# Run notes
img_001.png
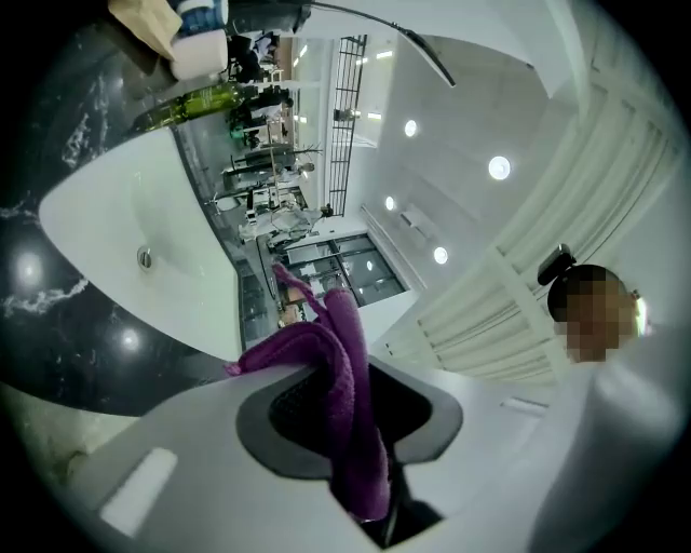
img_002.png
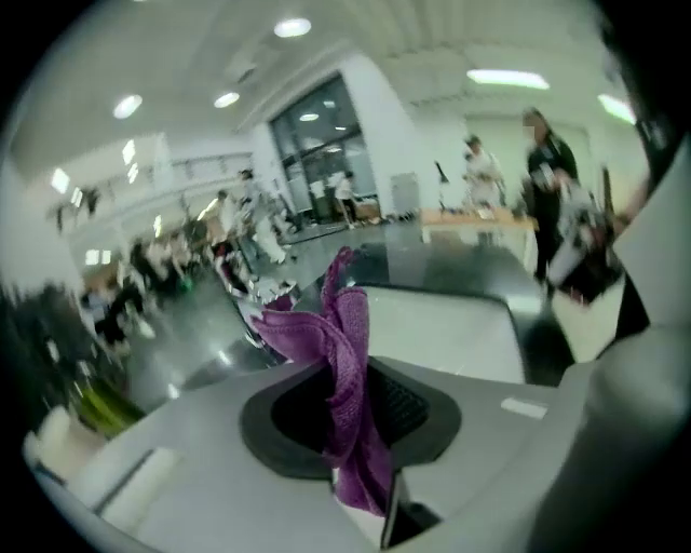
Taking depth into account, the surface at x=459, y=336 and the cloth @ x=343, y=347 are 0.2 m apart.
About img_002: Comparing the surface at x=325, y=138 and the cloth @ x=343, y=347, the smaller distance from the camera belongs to the cloth @ x=343, y=347.
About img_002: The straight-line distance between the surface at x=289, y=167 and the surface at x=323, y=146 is 1.4 m.
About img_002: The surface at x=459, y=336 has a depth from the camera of 0.2 m.
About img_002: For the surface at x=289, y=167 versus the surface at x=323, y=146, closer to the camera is the surface at x=323, y=146.
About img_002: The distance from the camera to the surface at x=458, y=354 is 0.2 m.
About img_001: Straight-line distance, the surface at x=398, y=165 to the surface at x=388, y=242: 2.8 m.
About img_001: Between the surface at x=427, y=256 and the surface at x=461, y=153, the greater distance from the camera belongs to the surface at x=427, y=256.
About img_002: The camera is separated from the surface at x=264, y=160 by 4.6 m.
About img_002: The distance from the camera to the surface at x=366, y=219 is 4.3 m.
